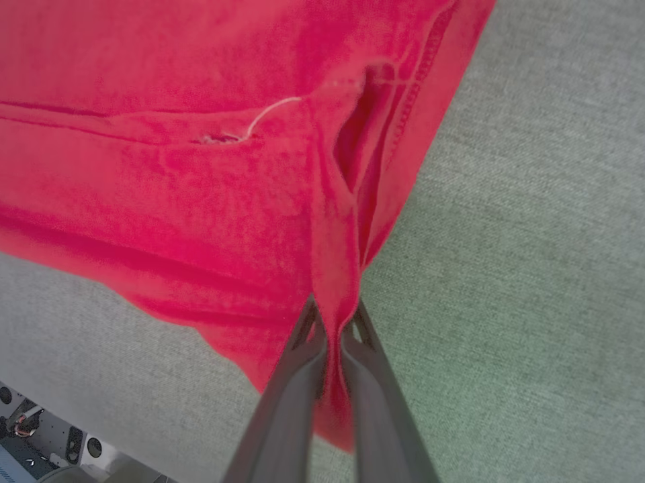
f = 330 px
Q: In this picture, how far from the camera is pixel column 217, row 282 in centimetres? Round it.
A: 13 centimetres
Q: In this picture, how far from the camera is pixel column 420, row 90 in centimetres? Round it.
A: 10 centimetres
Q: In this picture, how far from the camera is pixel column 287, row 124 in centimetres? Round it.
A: 11 centimetres
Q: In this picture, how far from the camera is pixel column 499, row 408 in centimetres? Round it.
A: 11 centimetres
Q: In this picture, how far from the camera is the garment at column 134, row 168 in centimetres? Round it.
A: 13 centimetres
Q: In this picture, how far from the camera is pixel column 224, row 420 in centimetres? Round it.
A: 14 centimetres
